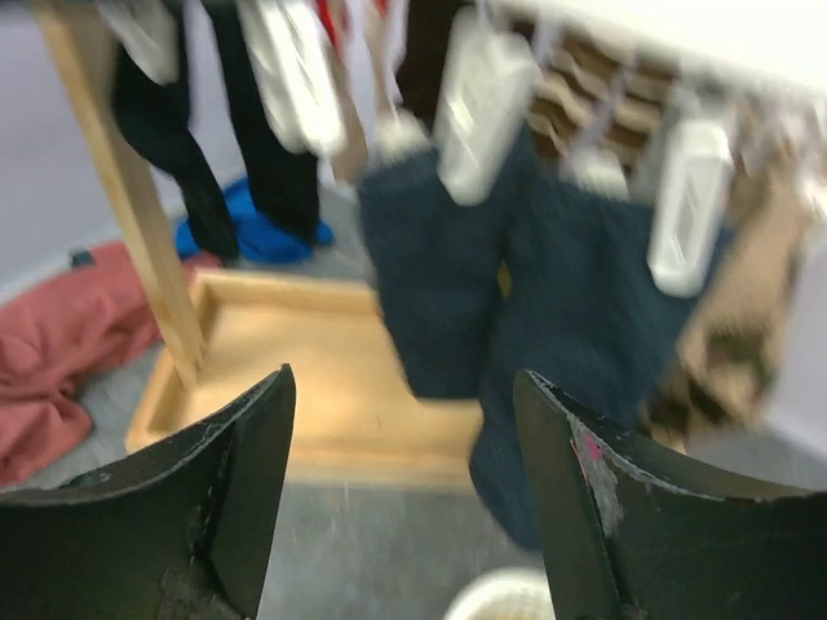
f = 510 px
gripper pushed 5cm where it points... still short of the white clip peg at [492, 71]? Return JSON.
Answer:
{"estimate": true}
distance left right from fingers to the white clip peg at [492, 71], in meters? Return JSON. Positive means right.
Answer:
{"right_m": 0.026}
